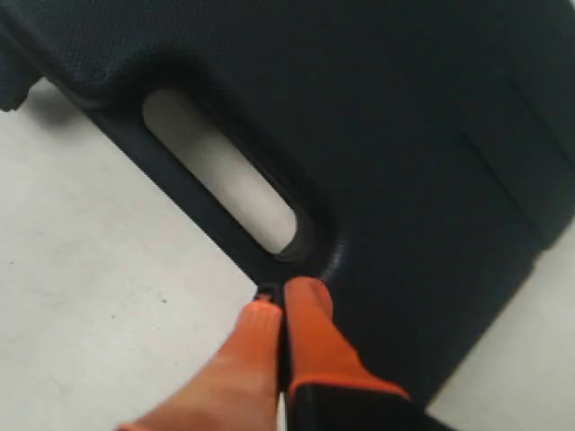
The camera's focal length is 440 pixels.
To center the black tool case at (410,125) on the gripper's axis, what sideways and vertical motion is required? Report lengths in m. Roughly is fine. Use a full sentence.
Aligning the claw with the black tool case at (410,125) in the tool frame takes 0.06 meters to the right and 0.03 meters up.
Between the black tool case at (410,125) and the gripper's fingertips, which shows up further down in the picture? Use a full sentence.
The gripper's fingertips are further down in the picture.
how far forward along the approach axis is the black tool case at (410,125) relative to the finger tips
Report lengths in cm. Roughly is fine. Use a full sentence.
Ignoring sideways offset, the black tool case at (410,125) is ahead of the fingertips along the tool axis by 10 centimeters.
